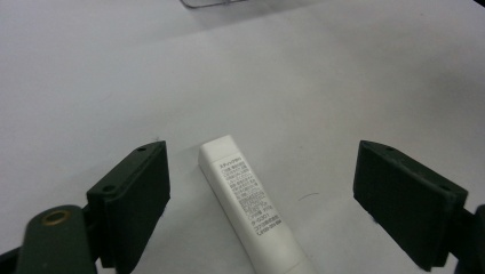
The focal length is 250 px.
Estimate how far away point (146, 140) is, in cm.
14.4
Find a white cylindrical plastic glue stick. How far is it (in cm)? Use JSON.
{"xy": [273, 249], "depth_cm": 10.6}
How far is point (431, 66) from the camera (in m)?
0.260
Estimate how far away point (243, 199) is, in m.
0.116
